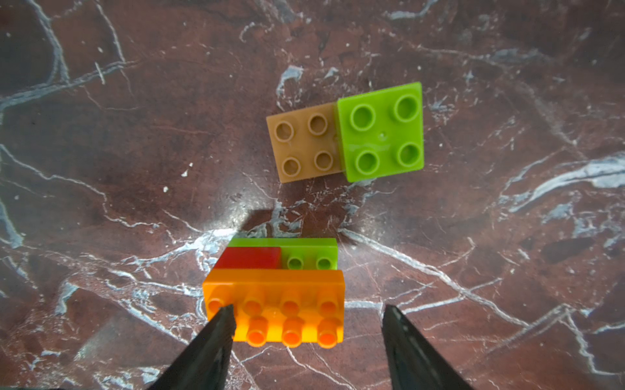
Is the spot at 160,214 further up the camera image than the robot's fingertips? yes
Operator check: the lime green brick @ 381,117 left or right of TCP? right
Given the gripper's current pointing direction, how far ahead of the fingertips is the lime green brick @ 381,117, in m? 0.025
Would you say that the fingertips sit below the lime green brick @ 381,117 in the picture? yes
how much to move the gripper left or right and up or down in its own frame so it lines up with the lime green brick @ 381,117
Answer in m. right by 0.028, up by 0.074
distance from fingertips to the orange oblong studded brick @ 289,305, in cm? 0.9
